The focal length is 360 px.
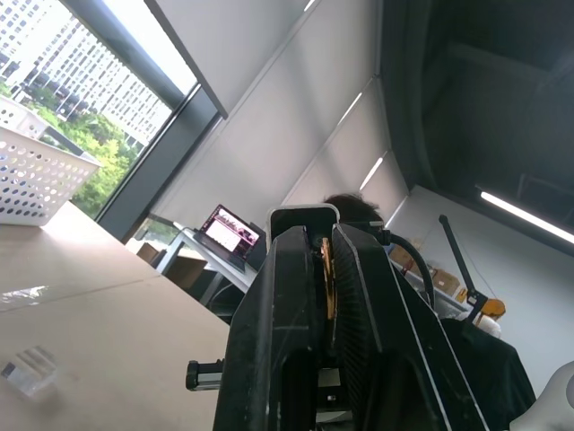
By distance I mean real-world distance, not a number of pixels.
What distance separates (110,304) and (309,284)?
0.44m

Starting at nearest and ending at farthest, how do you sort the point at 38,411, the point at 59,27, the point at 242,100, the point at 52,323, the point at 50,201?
the point at 38,411
the point at 52,323
the point at 50,201
the point at 59,27
the point at 242,100

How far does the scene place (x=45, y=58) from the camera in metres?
1.38

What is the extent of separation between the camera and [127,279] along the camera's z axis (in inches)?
21.38

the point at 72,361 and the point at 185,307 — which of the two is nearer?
the point at 72,361

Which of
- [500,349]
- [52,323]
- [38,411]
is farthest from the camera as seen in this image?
[500,349]

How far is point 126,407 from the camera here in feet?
0.96

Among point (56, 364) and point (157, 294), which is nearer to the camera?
point (56, 364)

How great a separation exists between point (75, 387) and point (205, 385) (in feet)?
0.60

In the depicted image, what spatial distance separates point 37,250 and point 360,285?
1.624 feet

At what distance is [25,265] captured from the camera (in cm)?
38.6

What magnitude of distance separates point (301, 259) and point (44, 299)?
0.38 metres

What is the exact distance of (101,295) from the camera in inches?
17.38

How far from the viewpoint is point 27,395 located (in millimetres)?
235

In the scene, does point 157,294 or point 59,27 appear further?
point 59,27

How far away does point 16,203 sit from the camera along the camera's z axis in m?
0.44

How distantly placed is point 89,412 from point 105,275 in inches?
10.87

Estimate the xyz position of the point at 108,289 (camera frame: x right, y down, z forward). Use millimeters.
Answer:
(-239, 98, 469)

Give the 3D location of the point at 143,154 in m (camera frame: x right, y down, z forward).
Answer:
(-0.767, -0.328, 1.870)

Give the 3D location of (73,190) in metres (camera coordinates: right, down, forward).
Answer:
(-0.304, -0.036, 0.497)

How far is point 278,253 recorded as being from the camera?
0.248 feet

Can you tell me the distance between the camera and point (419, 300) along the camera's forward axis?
0.217ft

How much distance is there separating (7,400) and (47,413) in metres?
0.03
